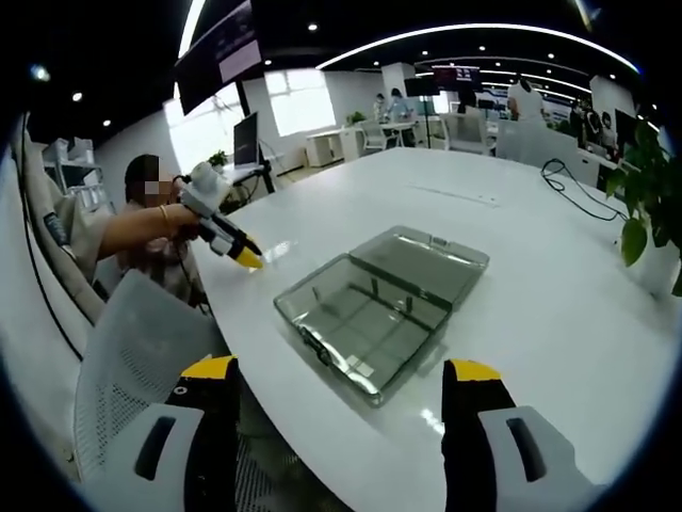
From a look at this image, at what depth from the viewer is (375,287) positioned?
0.910ft

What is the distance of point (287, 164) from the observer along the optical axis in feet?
15.448

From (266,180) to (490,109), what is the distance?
620.9cm

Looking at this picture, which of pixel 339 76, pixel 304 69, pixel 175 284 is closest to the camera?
pixel 175 284

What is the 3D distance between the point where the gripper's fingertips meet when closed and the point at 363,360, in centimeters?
9.9

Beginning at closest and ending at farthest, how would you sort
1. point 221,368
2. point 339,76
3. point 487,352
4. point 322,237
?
point 221,368, point 487,352, point 322,237, point 339,76

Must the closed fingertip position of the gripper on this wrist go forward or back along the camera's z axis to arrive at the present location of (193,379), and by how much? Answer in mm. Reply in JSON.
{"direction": "back", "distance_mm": 48}

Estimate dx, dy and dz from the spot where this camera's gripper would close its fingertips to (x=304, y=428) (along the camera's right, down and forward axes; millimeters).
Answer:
(-38, 91, 38)

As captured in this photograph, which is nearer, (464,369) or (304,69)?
(464,369)

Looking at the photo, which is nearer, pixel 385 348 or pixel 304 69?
pixel 385 348

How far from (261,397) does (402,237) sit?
289 mm

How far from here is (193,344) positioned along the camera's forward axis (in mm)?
236

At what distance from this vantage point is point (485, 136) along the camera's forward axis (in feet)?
4.894

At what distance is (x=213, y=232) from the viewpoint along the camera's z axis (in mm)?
309

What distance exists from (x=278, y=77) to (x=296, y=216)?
17.556 feet

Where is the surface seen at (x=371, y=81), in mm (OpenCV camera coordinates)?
(844, -5113, 4878)

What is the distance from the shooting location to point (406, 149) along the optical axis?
3.612ft

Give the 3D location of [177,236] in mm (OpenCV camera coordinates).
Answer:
(-272, -42, 300)

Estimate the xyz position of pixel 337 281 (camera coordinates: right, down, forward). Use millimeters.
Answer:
(-6, 26, 302)

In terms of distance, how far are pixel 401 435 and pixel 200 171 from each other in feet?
1.307

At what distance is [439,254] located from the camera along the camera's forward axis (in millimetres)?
285

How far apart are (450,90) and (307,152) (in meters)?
3.493

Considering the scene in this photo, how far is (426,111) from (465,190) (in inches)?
131.08

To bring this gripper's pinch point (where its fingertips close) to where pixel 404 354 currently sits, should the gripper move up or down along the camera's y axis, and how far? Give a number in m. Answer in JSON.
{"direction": "down", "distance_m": 0.033}

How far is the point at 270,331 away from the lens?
27.2 centimetres

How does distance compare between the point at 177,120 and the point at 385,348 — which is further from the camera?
the point at 177,120

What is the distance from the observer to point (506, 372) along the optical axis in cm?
15.6
